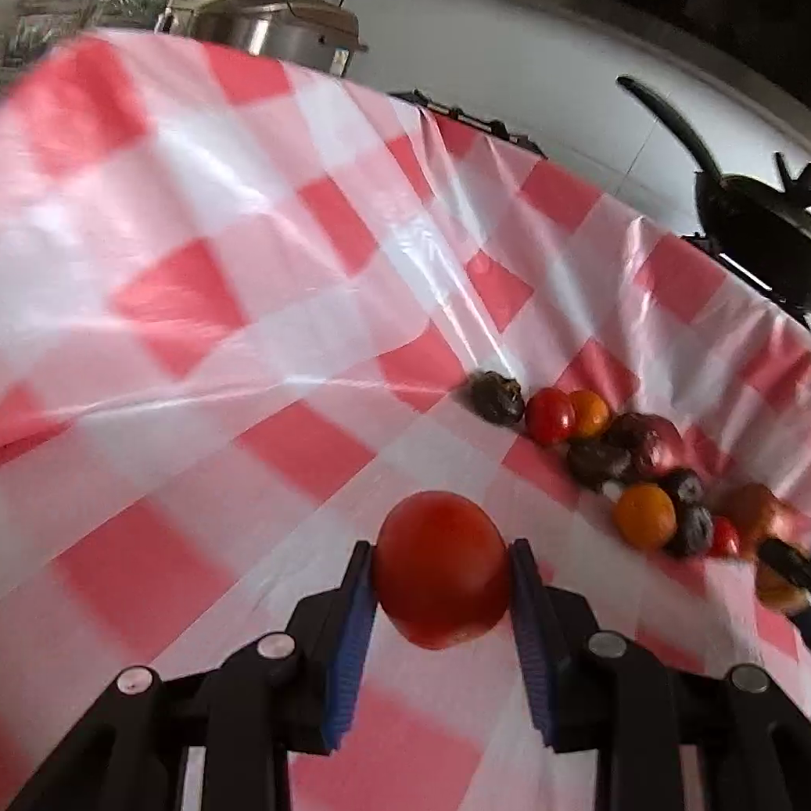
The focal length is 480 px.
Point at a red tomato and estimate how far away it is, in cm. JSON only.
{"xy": [442, 579], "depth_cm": 9.6}
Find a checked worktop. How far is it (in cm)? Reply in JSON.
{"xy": [149, 360], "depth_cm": 20.1}
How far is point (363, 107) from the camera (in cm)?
27.6
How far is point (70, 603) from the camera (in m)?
0.129
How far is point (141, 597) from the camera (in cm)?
14.8
